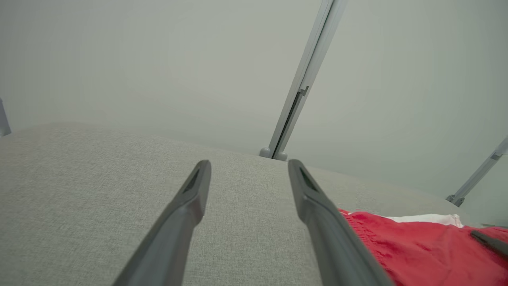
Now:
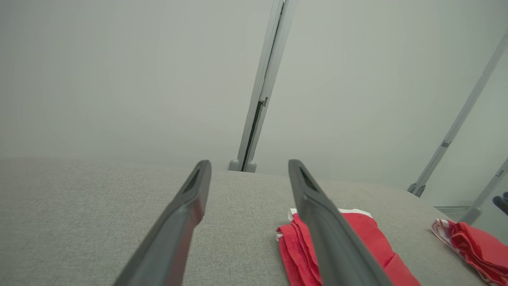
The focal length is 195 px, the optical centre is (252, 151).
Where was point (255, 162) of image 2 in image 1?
[286, 153]
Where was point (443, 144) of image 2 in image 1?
[493, 156]
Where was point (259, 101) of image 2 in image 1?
[299, 91]
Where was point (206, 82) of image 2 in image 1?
[248, 65]
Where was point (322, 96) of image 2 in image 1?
[367, 89]
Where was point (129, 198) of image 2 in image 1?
[177, 171]
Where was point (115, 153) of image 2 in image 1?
[154, 128]
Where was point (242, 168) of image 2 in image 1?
[272, 156]
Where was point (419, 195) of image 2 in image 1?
[458, 205]
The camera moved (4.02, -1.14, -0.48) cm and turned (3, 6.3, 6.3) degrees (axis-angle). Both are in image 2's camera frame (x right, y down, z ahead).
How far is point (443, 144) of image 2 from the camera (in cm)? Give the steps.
Same point in image 1: (493, 156)
Lens distortion: too large to triangulate
Depth by eye ≈ 97.7 cm
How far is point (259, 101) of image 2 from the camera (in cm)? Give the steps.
Same point in image 1: (299, 91)
Lens distortion: small
With the camera's turn undone = (299, 91) rotated by (-3, -6.3, -6.3) degrees = (270, 100)
Shift in x = 270 − 259 = 11 px
Pixels from centre = 270 − 252 = 18 px
Depth = (focal length × move right − pixels from centre × move ahead) / shift = (195 × 4.02 − 18 × (-0.48)) / 11 = (783.9 − (-8.64)) / 11 = 792.54 / 11 = 72.0 cm
